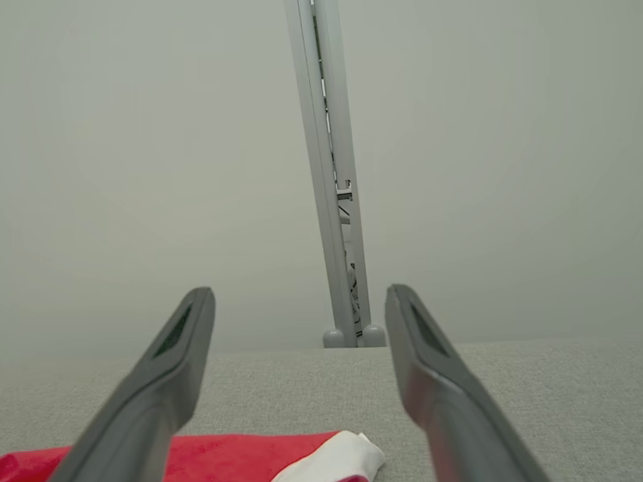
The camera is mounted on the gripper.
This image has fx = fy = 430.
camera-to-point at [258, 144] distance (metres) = 0.668
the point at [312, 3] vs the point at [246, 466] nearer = point at [246, 466]
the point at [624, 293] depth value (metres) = 0.692
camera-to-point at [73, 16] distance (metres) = 0.621
